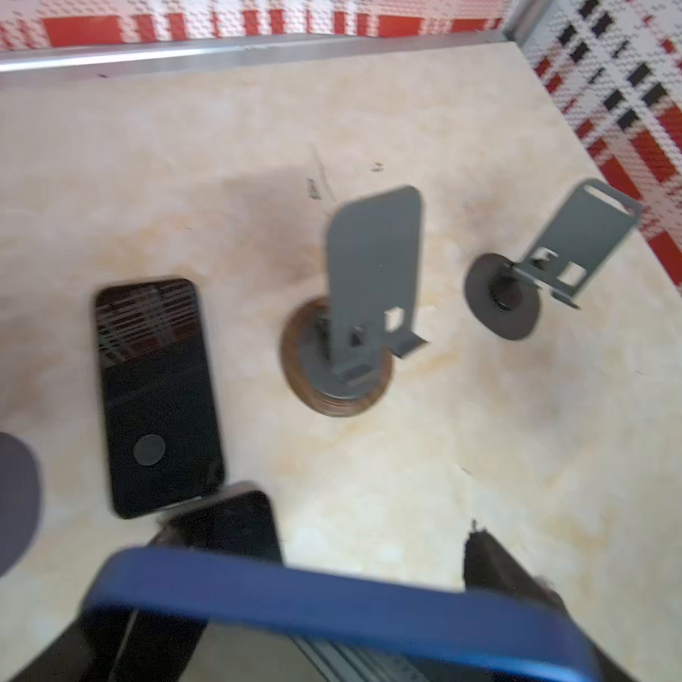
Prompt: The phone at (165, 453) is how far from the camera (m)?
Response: 0.253 metres

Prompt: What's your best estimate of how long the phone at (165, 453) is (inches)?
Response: 5.8 inches

